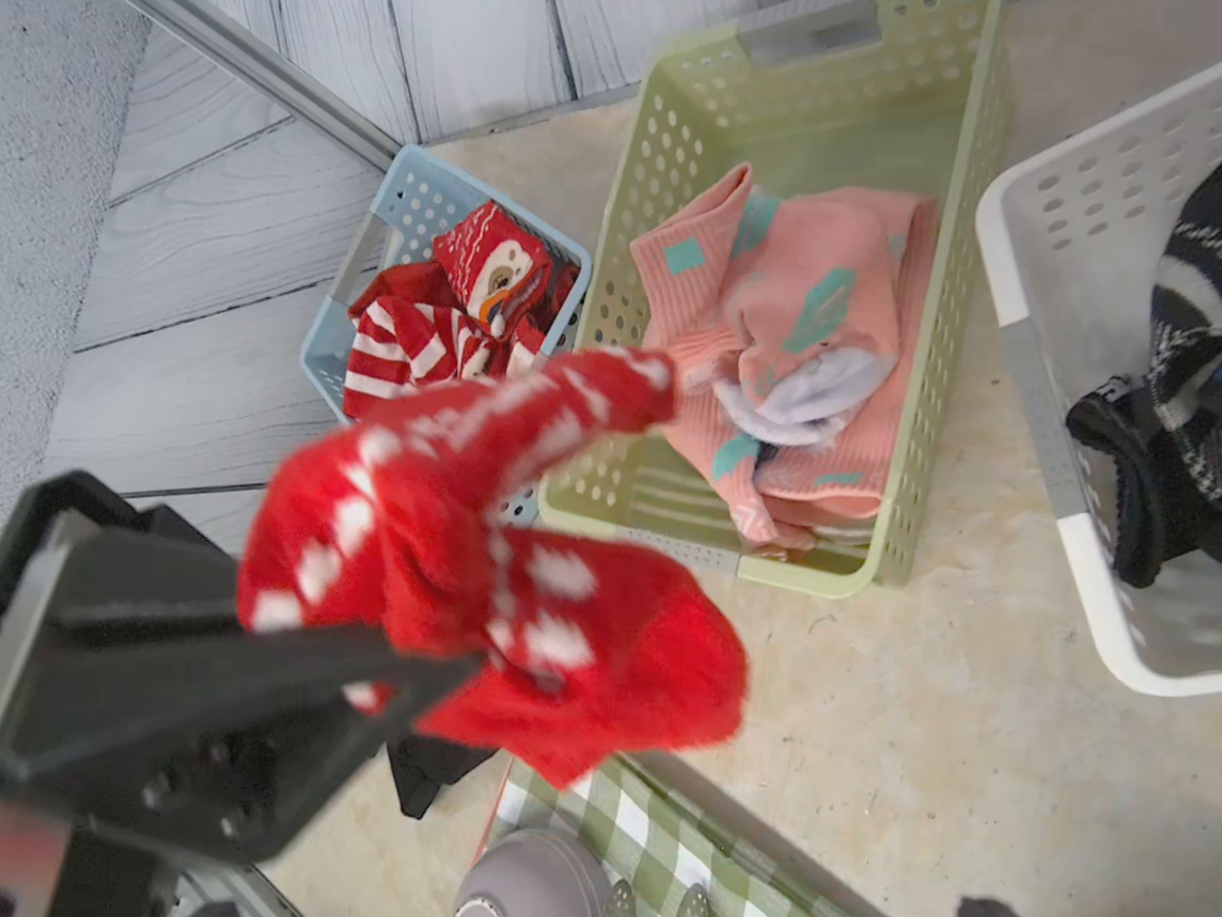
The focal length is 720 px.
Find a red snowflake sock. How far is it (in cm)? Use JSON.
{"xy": [612, 650], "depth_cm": 13.2}
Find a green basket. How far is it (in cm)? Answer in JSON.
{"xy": [841, 89], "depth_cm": 43.1}
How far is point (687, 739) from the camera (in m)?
0.180
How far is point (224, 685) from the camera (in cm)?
11.6
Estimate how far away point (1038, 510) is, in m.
0.347
